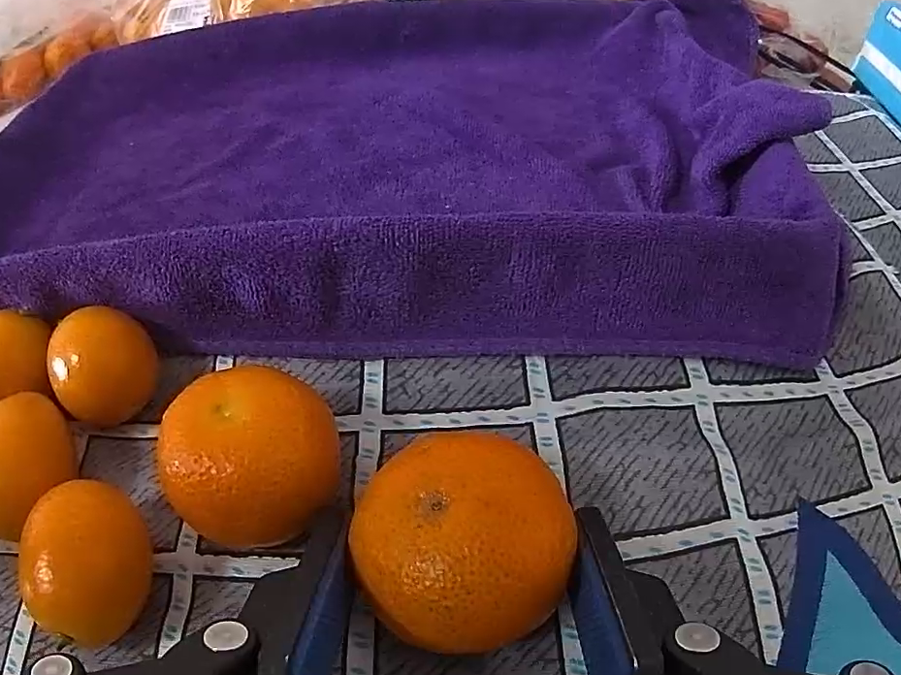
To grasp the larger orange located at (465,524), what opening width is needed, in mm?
about 39 mm
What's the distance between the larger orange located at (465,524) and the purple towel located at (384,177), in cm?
about 14.6 cm
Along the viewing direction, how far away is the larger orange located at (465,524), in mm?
about 94 mm
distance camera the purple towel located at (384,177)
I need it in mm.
about 203 mm
